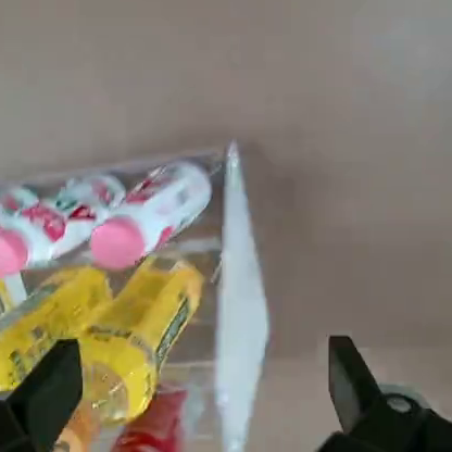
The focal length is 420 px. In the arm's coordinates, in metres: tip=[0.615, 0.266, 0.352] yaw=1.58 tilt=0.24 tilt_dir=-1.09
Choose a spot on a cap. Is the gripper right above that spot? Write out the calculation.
Cap: pixel (117, 245)
Going straight down, the gripper lands at: (288, 174)
Gap right in the image ~ -0.114 m
Gap up in the image ~ -0.023 m
Image right, in the arm's axes = (cos(yaw), sin(yaw)) = (cos(1.58), sin(1.58)) = (-0.009, 1.000)
Image up, in the arm's axes = (-sin(yaw), cos(yaw)) = (-1.000, -0.009)
Move = gap right * image right + gap up * image up = -0.114 * (-0.009, 1.000) + (-0.023) * (-1.000, -0.009) = (0.024, -0.114) m
Target = tip + move = (0.615, 0.266) + (0.024, -0.114) = (0.639, 0.152) m
Distance to move = sqrt(0.024**2 + (-0.114)**2) = 0.116 m
Lined up (within 0.02 m)? 0.116 >= 0.02, so no
